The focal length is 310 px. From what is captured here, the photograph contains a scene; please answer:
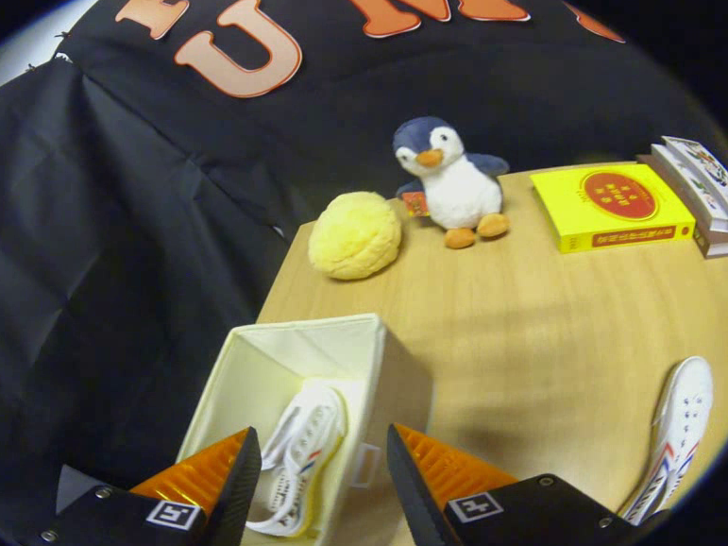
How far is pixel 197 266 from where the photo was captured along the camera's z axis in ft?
2.903

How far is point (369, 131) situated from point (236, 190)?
0.470 metres

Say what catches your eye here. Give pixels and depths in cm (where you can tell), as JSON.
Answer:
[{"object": "yellow fluffy ball", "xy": [354, 234], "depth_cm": 44.9}, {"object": "cream storage box", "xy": [364, 350]}, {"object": "plush penguin", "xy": [453, 185], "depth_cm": 41.7}, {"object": "yellow box", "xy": [611, 205]}]

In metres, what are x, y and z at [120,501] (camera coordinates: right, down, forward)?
(-0.068, 0.075, 0.043)

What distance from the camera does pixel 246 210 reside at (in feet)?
3.048

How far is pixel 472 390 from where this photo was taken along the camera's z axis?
1.001 feet

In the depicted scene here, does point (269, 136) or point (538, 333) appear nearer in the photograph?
point (538, 333)

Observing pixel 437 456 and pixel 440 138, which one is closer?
pixel 437 456

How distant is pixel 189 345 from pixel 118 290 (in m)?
0.305

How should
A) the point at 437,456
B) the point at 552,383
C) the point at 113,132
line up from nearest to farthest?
1. the point at 437,456
2. the point at 552,383
3. the point at 113,132

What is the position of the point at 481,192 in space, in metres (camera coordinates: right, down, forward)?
(0.171, -0.135, 0.413)

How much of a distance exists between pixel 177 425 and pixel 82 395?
1.094ft

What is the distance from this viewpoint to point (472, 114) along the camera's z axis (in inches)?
21.53

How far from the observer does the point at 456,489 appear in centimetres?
7.6

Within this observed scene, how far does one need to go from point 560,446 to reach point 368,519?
198 mm

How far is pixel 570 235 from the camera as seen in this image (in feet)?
1.125

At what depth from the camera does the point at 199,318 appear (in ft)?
2.909

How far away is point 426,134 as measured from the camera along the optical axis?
377 mm
